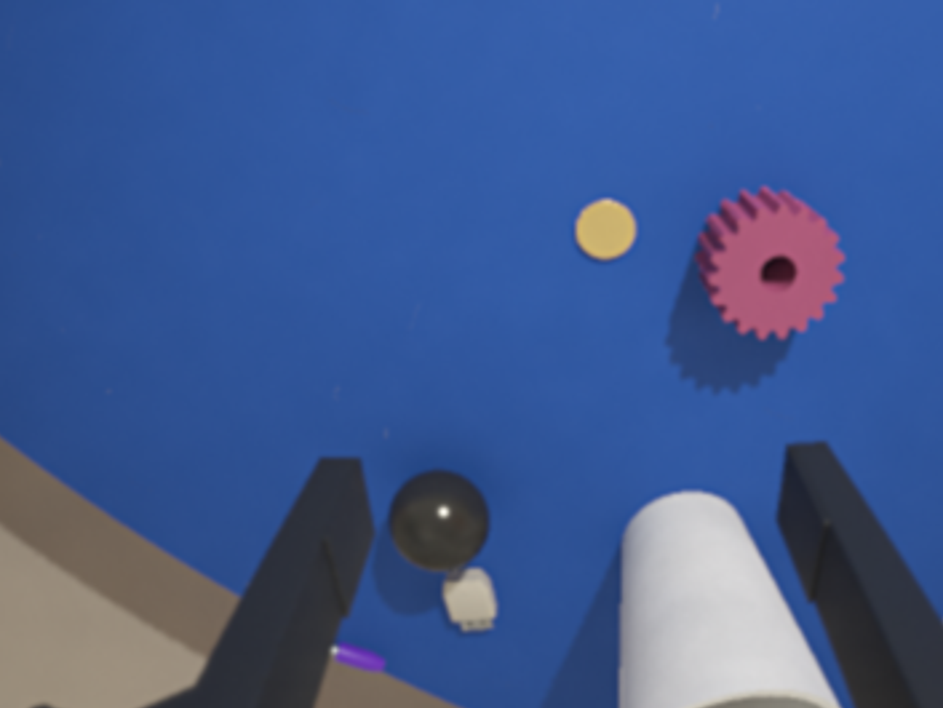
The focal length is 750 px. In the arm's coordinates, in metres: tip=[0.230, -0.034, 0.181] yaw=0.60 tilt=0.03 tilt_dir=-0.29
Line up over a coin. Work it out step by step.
Coin: at (605, 228)
Where the gripper would land: (556, 209)
Offset right in the image ~ 0.016 m
Offset up in the image ~ -0.006 m
Image right, in the arm's axes = (cos(yaw), sin(yaw)) = (cos(0.60), sin(0.60)) = (0.825, 0.565)
Image up, in the arm's axes = (-sin(yaw), cos(yaw)) = (-0.565, 0.825)
Move = offset right * image right + offset up * image up = 0.016 * (0.825, 0.565) + (-0.006) * (-0.565, 0.825) = (0.017, 0.004) m
Goal = tip + move = (0.230, -0.034) + (0.017, 0.004) = (0.247, -0.030) m
Length of the move = sqrt(0.017**2 + 0.004**2) = 0.017 m
Lined up before moving (within 0.02 m)? 0.017 < 0.02, so yes
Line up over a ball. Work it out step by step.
Ball: at (439, 519)
Where the gripper would land: (556, 209)
Offset right in the image ~ -0.046 m
Offset up in the image ~ -0.102 m
Image right, in the arm's axes = (cos(yaw), sin(yaw)) = (cos(0.60), sin(0.60)) = (0.825, 0.565)
Image up, in the arm's axes = (-sin(yaw), cos(yaw)) = (-0.565, 0.825)
Move = offset right * image right + offset up * image up = -0.046 * (0.825, 0.565) + (-0.102) * (-0.565, 0.825) = (0.020, -0.110) m
Goal = tip + move = (0.230, -0.034) + (0.020, -0.110) = (0.250, -0.144) m
Length of the move = sqrt(0.020**2 + (-0.110)**2) = 0.112 m
Lined up before moving (within 0.02 m)? 0.112 >= 0.02, so no
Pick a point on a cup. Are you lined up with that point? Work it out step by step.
Cup: at (709, 653)
Where the gripper would land: (556, 209)
Offset right in the image ~ 0.041 m
Offset up in the image ~ -0.112 m
Image right, in the arm's axes = (cos(yaw), sin(yaw)) = (cos(0.60), sin(0.60)) = (0.825, 0.565)
Image up, in the arm's axes = (-sin(yaw), cos(yaw)) = (-0.565, 0.825)
Move = offset right * image right + offset up * image up = 0.041 * (0.825, 0.565) + (-0.112) * (-0.565, 0.825) = (0.097, -0.069) m
Goal = tip + move = (0.230, -0.034) + (0.097, -0.069) = (0.327, -0.103) m
Length of the move = sqrt(0.097**2 + (-0.069)**2) = 0.119 m
Lined up (within 0.02 m)? 0.119 >= 0.02, so no
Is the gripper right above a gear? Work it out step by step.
Gear: at (781, 279)
Where the gripper would land: (556, 209)
Offset right in the image ~ 0.075 m
Offset up in the image ~ -0.022 m
Image right, in the arm's axes = (cos(yaw), sin(yaw)) = (cos(0.60), sin(0.60)) = (0.825, 0.565)
Image up, in the arm's axes = (-sin(yaw), cos(yaw)) = (-0.565, 0.825)
Move = offset right * image right + offset up * image up = 0.075 * (0.825, 0.565) + (-0.022) * (-0.565, 0.825) = (0.074, 0.024) m
Goal = tip + move = (0.230, -0.034) + (0.074, 0.024) = (0.304, -0.010) m
Length of the move = sqrt(0.074**2 + 0.024**2) = 0.078 m
Lined up (within 0.02 m)? 0.078 >= 0.02, so no
